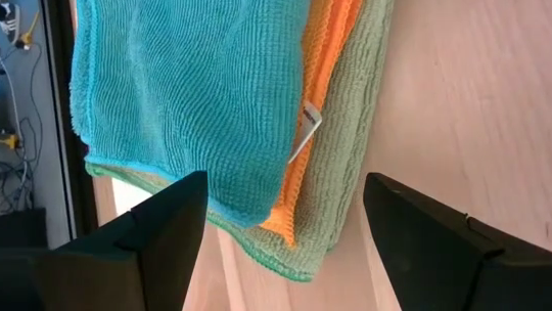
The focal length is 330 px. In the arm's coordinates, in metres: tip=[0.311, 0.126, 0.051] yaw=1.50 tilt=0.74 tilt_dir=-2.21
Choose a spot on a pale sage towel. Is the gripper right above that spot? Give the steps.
Pale sage towel: pixel (359, 147)
Going straight down, the gripper lands at: (335, 178)
Error right in the image ~ 0.004 m
Error up in the image ~ 0.012 m
Image right, in the arm's axes = (cos(yaw), sin(yaw)) = (cos(1.50), sin(1.50)) = (0.071, 0.997)
Image up, in the arm's axes = (-sin(yaw), cos(yaw)) = (-0.997, 0.071)
Move = error right * image right + error up * image up = 0.004 * (0.071, 0.997) + 0.012 * (-0.997, 0.071) = (-0.012, 0.005) m
Goal = tip + move = (0.311, 0.126) + (-0.012, 0.005) = (0.299, 0.131) m
Length of the move = sqrt((-0.012)**2 + 0.005**2) = 0.013 m
Lined up (within 0.02 m)? 0.013 < 0.02, so yes
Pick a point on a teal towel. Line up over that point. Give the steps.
Teal towel: pixel (196, 64)
Going straight down, the gripper lands at: (335, 178)
Error right in the image ~ -0.052 m
Error up in the image ~ 0.048 m
Image right, in the arm's axes = (cos(yaw), sin(yaw)) = (cos(1.50), sin(1.50)) = (0.071, 0.997)
Image up, in the arm's axes = (-sin(yaw), cos(yaw)) = (-0.997, 0.071)
Move = error right * image right + error up * image up = -0.052 * (0.071, 0.997) + 0.048 * (-0.997, 0.071) = (-0.052, -0.048) m
Goal = tip + move = (0.311, 0.126) + (-0.052, -0.048) = (0.259, 0.078) m
Length of the move = sqrt((-0.052)**2 + (-0.048)**2) = 0.071 m
Lined up before moving (within 0.02 m)? 0.071 >= 0.02, so no
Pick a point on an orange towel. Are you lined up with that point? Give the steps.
Orange towel: pixel (322, 51)
Going straight down, the gripper lands at: (335, 178)
Error right in the image ~ -0.002 m
Error up in the image ~ 0.051 m
Image right, in the arm's axes = (cos(yaw), sin(yaw)) = (cos(1.50), sin(1.50)) = (0.071, 0.997)
Image up, in the arm's axes = (-sin(yaw), cos(yaw)) = (-0.997, 0.071)
Move = error right * image right + error up * image up = -0.002 * (0.071, 0.997) + 0.051 * (-0.997, 0.071) = (-0.051, 0.002) m
Goal = tip + move = (0.311, 0.126) + (-0.051, 0.002) = (0.260, 0.128) m
Length of the move = sqrt((-0.051)**2 + 0.002**2) = 0.051 m
Lined up (within 0.02 m)? 0.051 >= 0.02, so no
